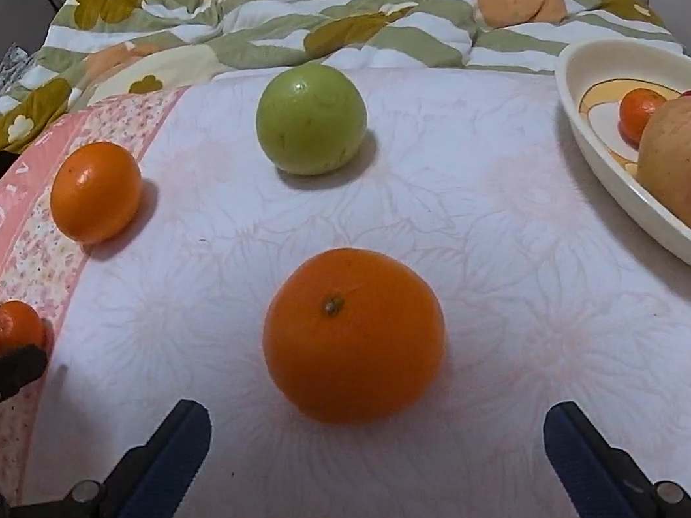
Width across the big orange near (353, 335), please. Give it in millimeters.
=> The estimated width of the big orange near (353, 335) is 55 mm.
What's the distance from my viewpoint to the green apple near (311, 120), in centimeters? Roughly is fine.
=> The range from the camera to the green apple near (311, 120) is 16 cm.
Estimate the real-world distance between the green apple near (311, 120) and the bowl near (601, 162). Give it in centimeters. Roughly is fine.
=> The vector from the green apple near (311, 120) to the bowl near (601, 162) has a length of 13 cm.
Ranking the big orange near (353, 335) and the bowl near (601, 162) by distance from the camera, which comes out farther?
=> In terms of distance to the camera, between the big orange near (353, 335) and the bowl near (601, 162) the larger belongs to the bowl.
